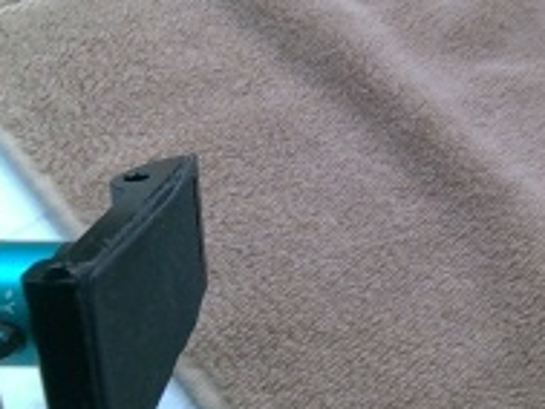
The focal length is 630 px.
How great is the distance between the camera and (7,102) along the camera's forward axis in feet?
0.704

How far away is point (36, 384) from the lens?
0.160m

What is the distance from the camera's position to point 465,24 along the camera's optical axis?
9.44 inches

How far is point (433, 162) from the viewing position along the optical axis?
0.201 m

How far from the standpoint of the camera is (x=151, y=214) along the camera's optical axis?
0.086 m

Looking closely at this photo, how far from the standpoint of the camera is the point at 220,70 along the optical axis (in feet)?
0.734

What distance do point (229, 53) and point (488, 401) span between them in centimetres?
14.6

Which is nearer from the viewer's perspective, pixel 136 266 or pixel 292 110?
pixel 136 266

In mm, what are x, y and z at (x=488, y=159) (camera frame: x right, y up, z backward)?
(73, 15, -202)

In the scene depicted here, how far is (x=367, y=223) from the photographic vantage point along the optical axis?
0.189 m

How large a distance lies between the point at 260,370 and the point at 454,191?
82 millimetres

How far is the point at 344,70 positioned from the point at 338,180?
0.049 metres

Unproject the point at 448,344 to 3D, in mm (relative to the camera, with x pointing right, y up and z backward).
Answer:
(48, -38, -167)

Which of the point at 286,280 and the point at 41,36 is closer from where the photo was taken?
the point at 286,280

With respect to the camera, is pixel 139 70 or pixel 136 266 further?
pixel 139 70

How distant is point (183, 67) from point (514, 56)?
0.126 metres

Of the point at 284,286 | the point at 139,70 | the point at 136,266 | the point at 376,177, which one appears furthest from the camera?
the point at 139,70

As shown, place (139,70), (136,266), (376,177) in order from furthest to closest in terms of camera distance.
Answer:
(139,70)
(376,177)
(136,266)

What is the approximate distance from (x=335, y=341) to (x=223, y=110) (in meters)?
0.088

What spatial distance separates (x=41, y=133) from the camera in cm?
20.8

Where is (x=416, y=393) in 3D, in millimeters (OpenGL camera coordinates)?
(37, -48, -160)

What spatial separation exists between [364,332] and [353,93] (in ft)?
0.292

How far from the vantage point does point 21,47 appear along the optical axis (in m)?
0.229
